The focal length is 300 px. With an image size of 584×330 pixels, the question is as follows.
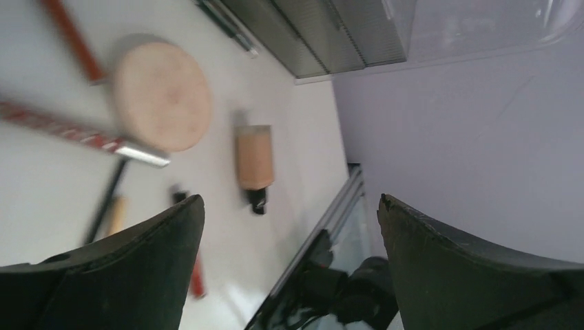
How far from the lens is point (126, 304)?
80 millimetres

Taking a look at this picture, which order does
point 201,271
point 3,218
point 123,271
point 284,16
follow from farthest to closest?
point 284,16
point 201,271
point 3,218
point 123,271

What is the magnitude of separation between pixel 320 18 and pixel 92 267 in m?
0.301

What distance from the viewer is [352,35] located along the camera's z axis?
1.045 ft

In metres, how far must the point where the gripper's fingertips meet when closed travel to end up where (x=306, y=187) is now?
0.321

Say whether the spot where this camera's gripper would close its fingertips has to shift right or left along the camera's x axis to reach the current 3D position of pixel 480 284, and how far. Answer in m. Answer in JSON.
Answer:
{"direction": "right", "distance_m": 0.044}

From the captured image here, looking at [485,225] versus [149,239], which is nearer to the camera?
[149,239]

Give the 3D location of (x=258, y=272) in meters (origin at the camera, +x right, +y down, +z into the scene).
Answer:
(-0.043, 0.132, 0.365)

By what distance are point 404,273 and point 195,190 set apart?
21.6 cm

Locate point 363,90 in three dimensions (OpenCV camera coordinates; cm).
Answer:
(14.2, -15.3, 59.6)

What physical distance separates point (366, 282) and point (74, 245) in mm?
305

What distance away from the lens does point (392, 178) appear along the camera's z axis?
652 mm

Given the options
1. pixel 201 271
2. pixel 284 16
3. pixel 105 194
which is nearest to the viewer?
pixel 105 194

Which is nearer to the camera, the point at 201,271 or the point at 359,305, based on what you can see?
the point at 201,271

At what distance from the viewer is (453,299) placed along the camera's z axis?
0.258ft

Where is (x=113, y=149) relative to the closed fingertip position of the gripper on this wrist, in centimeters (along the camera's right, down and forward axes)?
(-12.3, -2.9, 5.4)

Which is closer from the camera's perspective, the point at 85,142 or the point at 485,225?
the point at 85,142

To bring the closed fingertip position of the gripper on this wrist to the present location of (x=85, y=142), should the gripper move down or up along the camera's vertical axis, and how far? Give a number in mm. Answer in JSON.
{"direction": "up", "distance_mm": 33}

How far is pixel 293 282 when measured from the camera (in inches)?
16.61

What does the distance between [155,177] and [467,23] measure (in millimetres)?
511

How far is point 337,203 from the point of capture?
0.573m

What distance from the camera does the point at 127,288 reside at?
0.264 ft

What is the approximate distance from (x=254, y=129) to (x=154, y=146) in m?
0.112

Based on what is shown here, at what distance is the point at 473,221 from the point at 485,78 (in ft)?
0.963

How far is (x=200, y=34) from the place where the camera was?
0.920ft

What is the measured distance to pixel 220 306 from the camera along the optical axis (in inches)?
12.23

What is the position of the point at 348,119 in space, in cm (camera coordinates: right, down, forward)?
(11.8, -10.0, 64.0)
